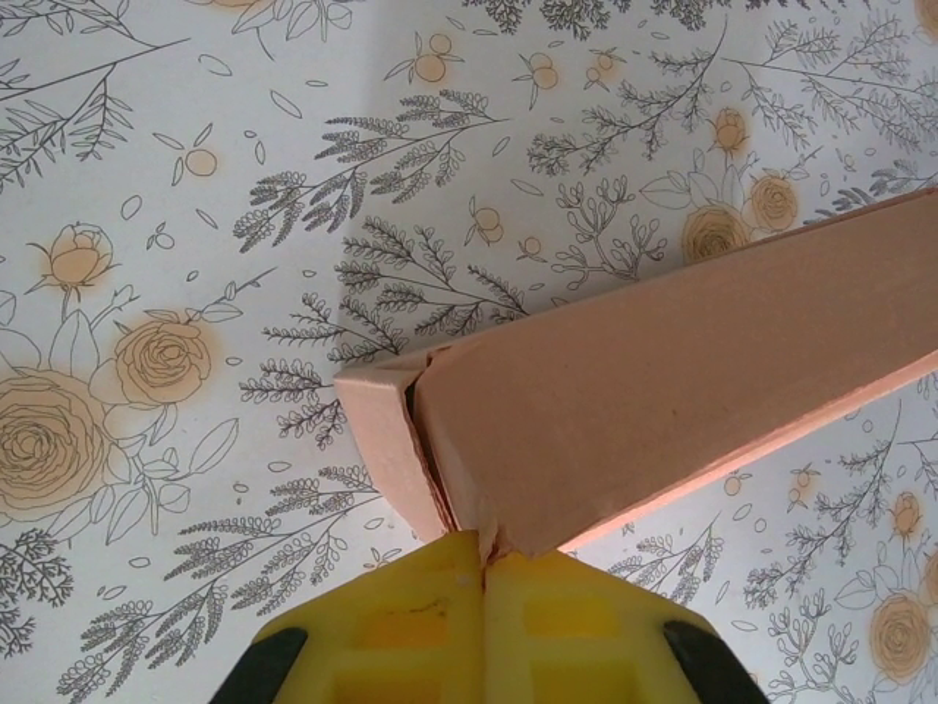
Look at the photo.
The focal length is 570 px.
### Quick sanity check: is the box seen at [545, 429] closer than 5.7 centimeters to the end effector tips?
Yes.

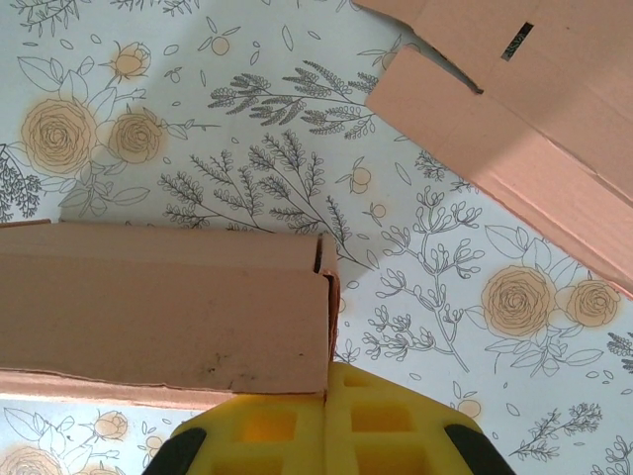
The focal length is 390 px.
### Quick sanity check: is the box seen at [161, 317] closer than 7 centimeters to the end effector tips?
Yes.

